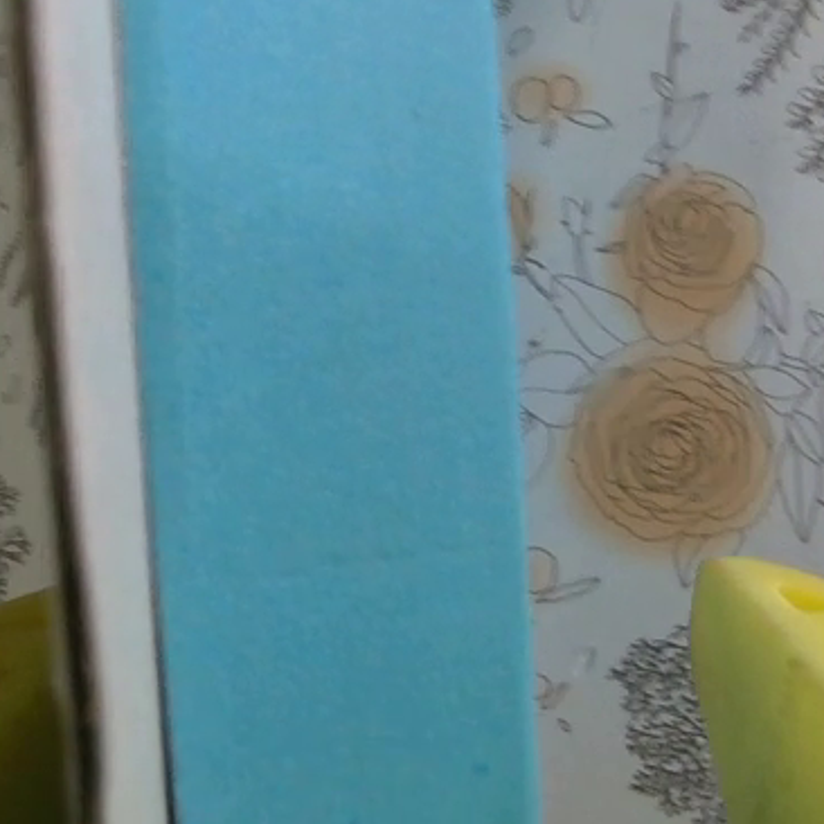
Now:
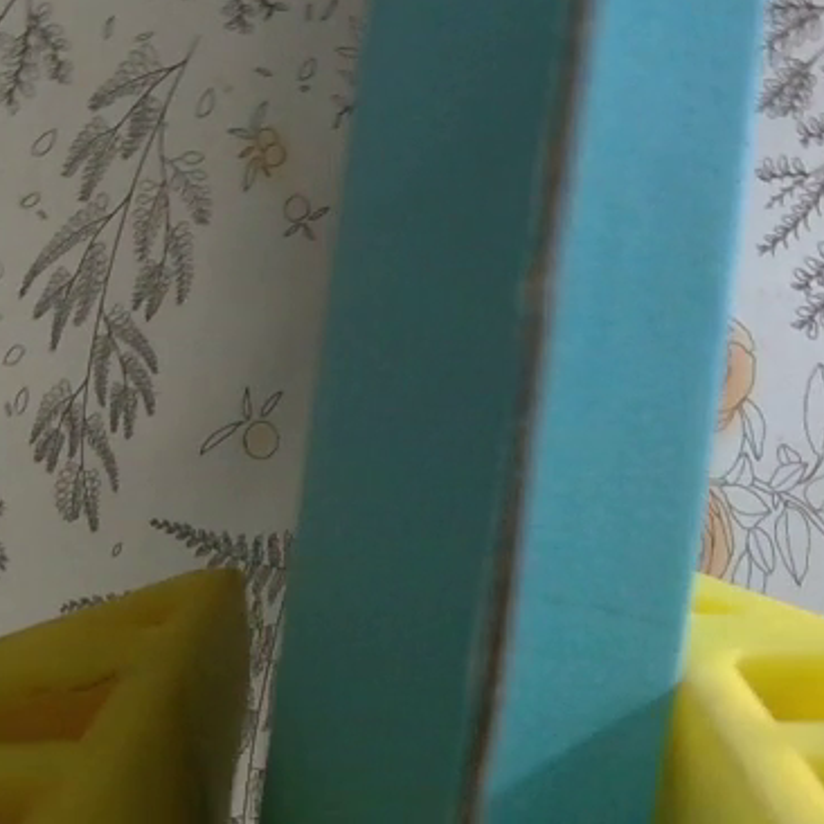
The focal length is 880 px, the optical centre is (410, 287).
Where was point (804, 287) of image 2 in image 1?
[803, 123]
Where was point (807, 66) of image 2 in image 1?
out of view
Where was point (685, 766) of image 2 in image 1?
on the gripper
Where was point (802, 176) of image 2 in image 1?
out of view
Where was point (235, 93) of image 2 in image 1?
hidden
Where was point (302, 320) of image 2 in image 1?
hidden
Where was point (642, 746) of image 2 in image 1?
on the gripper
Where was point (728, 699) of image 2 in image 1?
on the gripper
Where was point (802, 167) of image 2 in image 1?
out of view
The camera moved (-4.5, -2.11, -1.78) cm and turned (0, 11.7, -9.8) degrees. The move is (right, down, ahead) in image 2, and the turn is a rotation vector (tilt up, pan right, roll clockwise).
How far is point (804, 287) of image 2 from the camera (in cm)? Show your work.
Same point in image 1: (803, 123)
Lens distortion: small
Corrected for the turn = (803, 123) rotated by (0, -11.7, 9.8) degrees = (624, 184)
Disparity in x = 624 - 804 = -180 px
Pixels from centre = 624 - 410 = 214 px
Depth = (focal length * move right - pixels from centre * move ahead) / disparity = (880 * (-4.5) - 214 * (-1.78)) / (-180) = (-3960 - (-380.92)) / (-180) = -3579.08 / (-180) = 19.9 cm
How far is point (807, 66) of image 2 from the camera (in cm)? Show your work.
Same point in image 1: out of view, so can't triangulate
Depth by eye ~ 19.7 cm
